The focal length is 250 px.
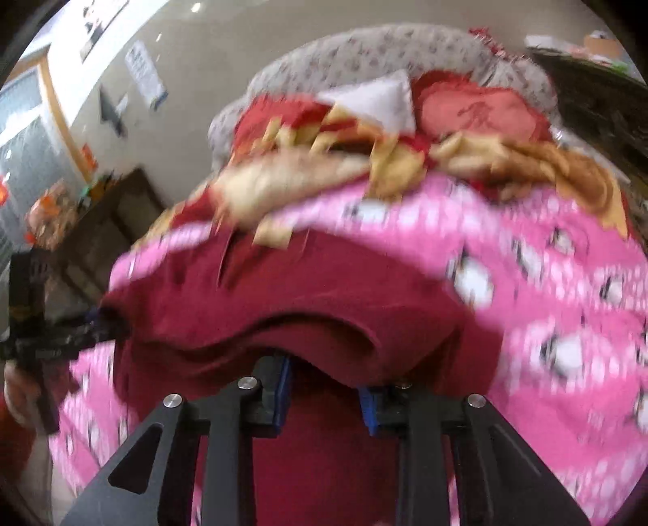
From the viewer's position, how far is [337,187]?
0.302 m

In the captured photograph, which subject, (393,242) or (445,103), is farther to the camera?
(445,103)

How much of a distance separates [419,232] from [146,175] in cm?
197.7

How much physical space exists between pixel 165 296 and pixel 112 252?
2435mm

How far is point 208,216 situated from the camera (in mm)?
358

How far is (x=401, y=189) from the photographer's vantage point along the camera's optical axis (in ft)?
0.827

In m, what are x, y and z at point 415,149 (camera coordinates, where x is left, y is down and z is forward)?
(-0.116, -0.157, 0.276)

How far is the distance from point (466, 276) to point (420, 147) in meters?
0.196

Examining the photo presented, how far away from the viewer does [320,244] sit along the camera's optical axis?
0.221m

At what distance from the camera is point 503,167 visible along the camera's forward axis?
0.248 metres

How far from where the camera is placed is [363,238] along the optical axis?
21.7 cm

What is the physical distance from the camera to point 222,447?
48 millimetres

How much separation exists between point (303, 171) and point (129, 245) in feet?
8.462

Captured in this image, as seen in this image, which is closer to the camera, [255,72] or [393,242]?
[393,242]

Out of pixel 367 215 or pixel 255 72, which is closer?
pixel 367 215

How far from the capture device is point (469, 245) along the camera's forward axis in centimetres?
18.4

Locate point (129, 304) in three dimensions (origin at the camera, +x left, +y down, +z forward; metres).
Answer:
(0.232, 0.038, 0.229)
